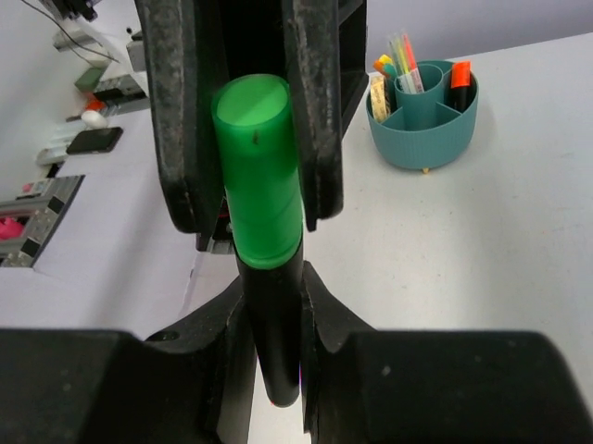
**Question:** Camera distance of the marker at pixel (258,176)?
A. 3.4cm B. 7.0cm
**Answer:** B

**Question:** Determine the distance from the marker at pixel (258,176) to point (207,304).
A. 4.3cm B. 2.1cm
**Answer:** A

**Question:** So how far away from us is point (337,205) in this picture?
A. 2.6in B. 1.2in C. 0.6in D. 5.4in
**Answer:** A

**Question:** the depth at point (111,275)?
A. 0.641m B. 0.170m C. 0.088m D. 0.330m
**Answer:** A

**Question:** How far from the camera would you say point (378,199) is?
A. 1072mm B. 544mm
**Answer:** B

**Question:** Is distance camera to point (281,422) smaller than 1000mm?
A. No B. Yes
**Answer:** B

